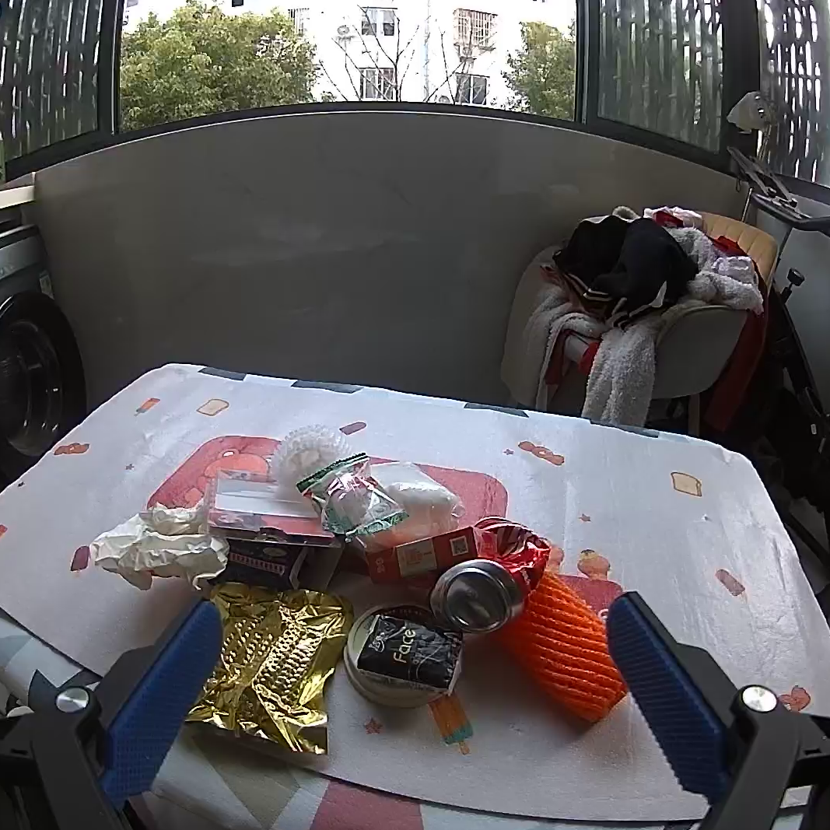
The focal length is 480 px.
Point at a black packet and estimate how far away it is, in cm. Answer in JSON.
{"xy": [407, 650], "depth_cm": 30.0}
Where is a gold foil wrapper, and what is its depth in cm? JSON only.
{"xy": [271, 665], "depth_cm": 29.7}
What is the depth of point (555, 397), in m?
1.237
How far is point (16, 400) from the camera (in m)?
0.865
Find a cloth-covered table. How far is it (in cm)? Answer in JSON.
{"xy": [649, 514], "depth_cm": 47.3}
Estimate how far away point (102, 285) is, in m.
1.045
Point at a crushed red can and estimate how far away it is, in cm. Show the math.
Pixel: (486, 584)
Edges: (462, 561), (525, 602)
Apparent span = √((525 − 462)² + (602 − 561)²) = 75 px
Physical span ≈ 5.2 cm
Distance = focal length × physical span / apparent span = 480 × 5.2 / 75 = 33.3 cm
